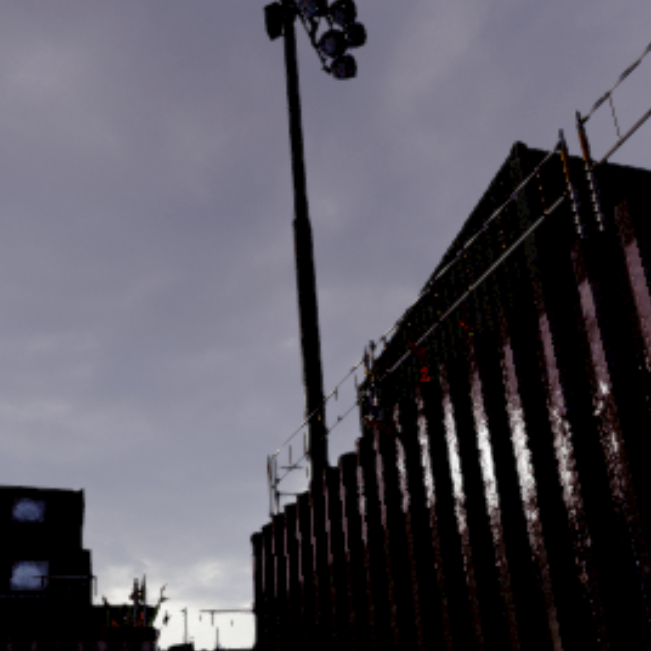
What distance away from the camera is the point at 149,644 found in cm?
1835

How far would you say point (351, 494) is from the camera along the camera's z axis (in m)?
9.22

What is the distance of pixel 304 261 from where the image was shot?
14.3m

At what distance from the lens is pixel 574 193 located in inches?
265

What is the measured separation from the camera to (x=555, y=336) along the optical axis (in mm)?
6134
